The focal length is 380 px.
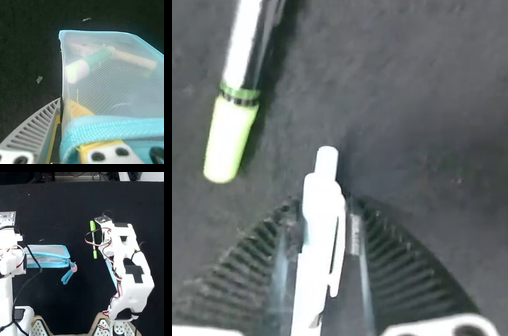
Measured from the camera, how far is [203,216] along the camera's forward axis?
0.131 meters

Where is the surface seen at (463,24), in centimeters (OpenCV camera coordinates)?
(3.0, -3.5, 9.1)

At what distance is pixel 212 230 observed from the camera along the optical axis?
0.134 m

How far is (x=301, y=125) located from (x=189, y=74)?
0.033 metres

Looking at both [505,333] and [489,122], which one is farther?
[505,333]

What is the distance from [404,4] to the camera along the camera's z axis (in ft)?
0.296

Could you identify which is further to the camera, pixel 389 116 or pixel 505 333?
pixel 505 333

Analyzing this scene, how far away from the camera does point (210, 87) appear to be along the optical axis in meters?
0.107

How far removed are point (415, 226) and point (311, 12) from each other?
7.2 centimetres

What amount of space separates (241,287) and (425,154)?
0.200 feet

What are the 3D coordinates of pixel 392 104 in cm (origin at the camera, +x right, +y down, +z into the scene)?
(1.4, -1.7, 10.4)

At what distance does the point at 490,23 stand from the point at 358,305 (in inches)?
4.17

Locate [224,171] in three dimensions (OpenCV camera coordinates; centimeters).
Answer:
(-3.3, 0.1, 11.3)

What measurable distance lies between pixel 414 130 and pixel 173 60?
68 millimetres

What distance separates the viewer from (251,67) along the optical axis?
97 mm

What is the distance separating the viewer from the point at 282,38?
98 millimetres

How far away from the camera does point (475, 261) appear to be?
130 millimetres

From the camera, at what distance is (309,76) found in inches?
4.02

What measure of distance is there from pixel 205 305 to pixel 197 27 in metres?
0.067

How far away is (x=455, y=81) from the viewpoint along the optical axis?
3.89 inches
